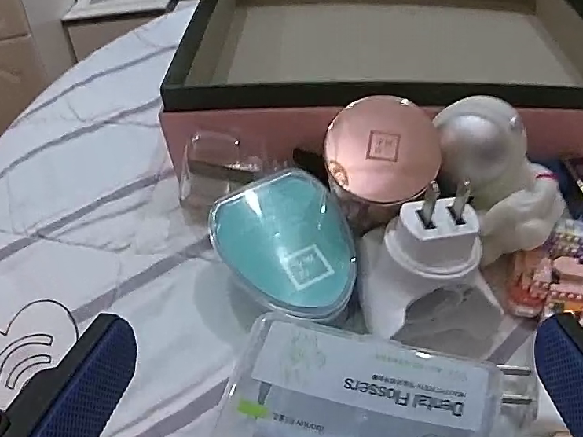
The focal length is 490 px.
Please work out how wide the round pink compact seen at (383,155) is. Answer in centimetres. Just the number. 4.6
